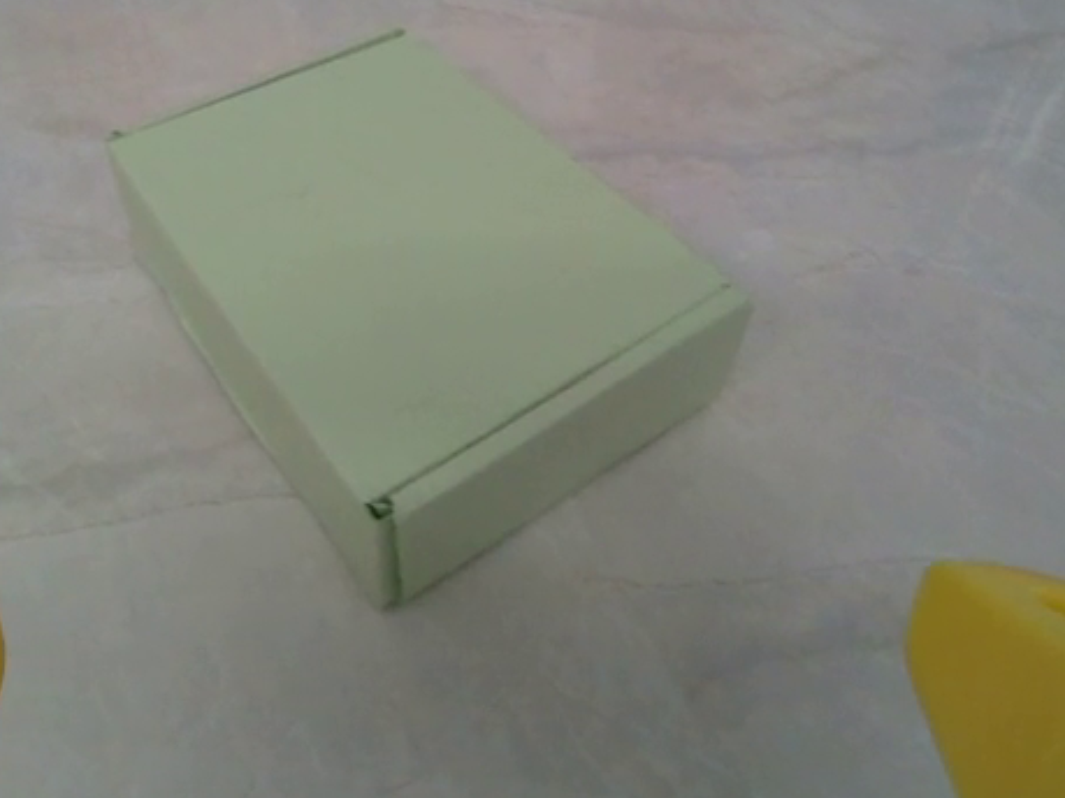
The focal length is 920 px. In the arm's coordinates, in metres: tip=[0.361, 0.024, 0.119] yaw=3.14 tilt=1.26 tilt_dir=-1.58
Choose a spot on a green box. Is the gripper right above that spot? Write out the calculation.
Green box: pixel (414, 291)
Spot straight below the gripper: below the picture
Error right in the picture ≈ -0.007 m
Error up in the picture ≈ 0.110 m
Picture right, in the arm's axes = (cos(yaw), sin(yaw)) = (cos(3.14), sin(3.14)) = (-1.000, 0.002)
Picture up, in the arm's axes = (-sin(yaw), cos(yaw)) = (-0.002, -1.000)
Move = error right × picture right + error up × picture up = -0.007 × (-1.000, 0.002) + 0.110 × (-0.002, -1.000) = (0.007, -0.110) m
Goal = tip + move = (0.361, 0.024) + (0.007, -0.110) = (0.368, -0.086) m
Length of the move = √(0.007² + (-0.110)²) = 0.110 m
Lined up (within 0.02 m)? 0.110 ≥ 0.02, so no
